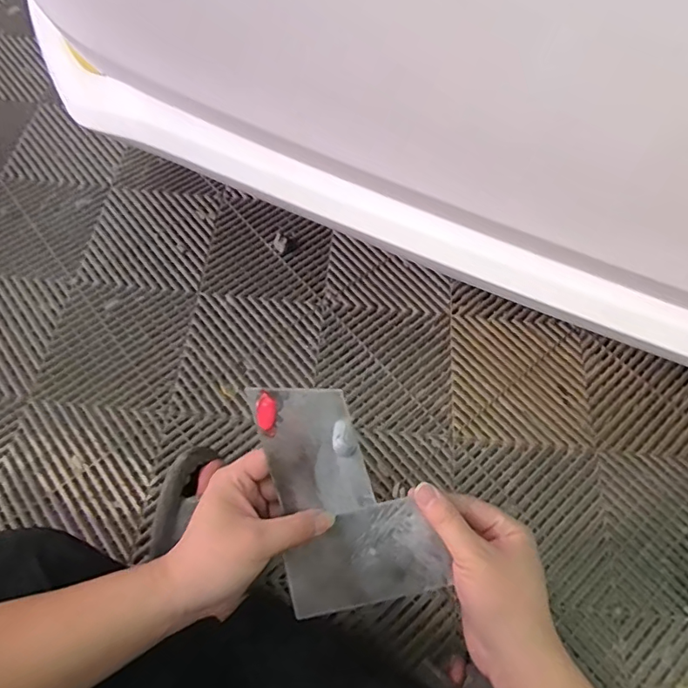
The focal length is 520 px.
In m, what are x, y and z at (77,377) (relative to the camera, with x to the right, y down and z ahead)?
(-0.396, 0.050, 0.770)

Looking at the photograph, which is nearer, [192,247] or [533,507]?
[533,507]

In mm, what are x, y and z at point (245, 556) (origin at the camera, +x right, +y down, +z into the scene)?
(-72, 155, 379)

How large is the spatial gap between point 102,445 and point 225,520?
421 mm

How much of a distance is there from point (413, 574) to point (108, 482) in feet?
1.530

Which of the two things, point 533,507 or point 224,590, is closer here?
point 224,590

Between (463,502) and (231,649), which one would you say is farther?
(231,649)

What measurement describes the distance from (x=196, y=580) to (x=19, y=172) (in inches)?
34.69

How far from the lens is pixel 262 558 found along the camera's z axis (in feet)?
1.252

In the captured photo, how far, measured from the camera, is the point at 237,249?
0.890m

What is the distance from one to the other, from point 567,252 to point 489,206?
12.4 centimetres

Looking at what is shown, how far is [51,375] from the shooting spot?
0.774 m

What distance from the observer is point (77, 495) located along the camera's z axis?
0.686 m

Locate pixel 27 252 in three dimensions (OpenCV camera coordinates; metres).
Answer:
(-0.523, -0.152, 0.859)

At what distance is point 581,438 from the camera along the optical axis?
2.449 ft

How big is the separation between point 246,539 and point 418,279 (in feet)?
1.919

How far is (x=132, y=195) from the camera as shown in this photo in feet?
3.066

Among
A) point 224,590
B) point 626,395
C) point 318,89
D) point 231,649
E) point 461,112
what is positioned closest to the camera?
point 224,590

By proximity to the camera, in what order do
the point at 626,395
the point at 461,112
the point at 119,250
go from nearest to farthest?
1. the point at 461,112
2. the point at 626,395
3. the point at 119,250

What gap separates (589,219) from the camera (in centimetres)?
69.0

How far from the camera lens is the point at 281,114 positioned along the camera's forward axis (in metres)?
0.583

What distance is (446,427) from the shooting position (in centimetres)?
75.2

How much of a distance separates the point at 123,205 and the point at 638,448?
92.4 cm
